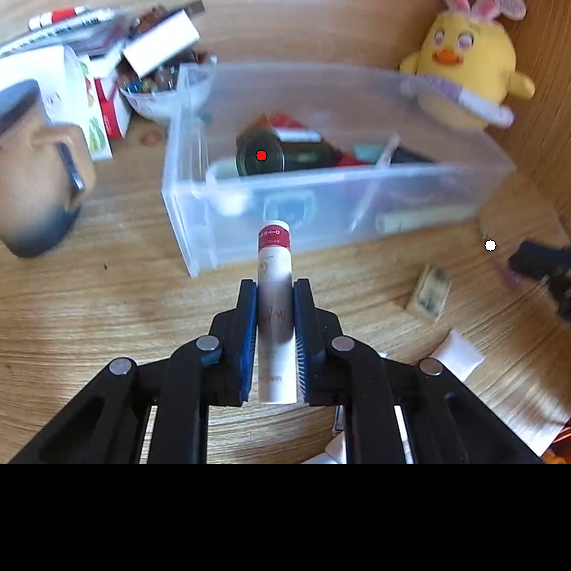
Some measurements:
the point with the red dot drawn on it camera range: 7 in
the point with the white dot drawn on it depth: 9 in
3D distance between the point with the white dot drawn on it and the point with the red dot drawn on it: 9 in
